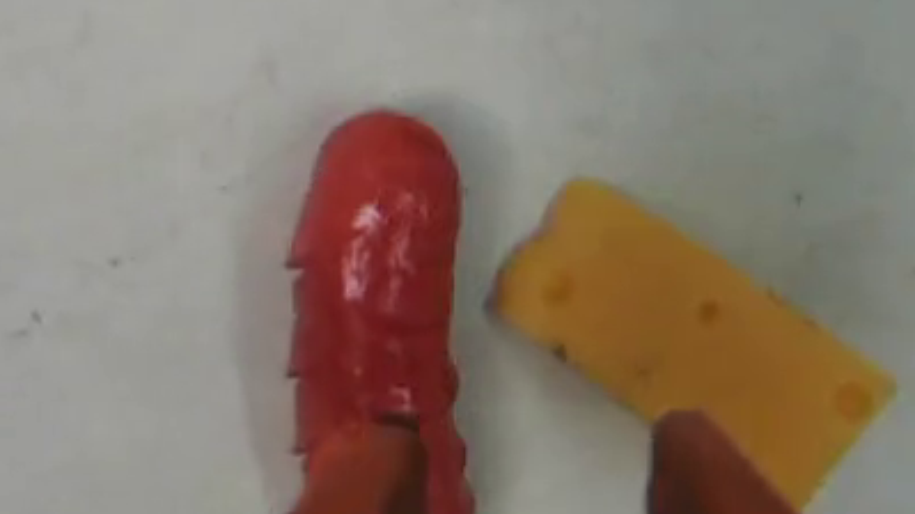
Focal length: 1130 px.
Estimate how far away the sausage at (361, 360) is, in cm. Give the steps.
Physical span ≈ 2.7 cm
Edges: (289, 363), (449, 357)
Span in the image = √((449 − 289)² + (363 − 357)²) = 160 px
Distance = focal length × physical span ÷ span in the image = 1130 × 2.7 ÷ 160 = 19.1 cm
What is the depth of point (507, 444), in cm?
22.8
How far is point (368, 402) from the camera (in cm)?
18.9
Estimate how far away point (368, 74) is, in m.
0.200
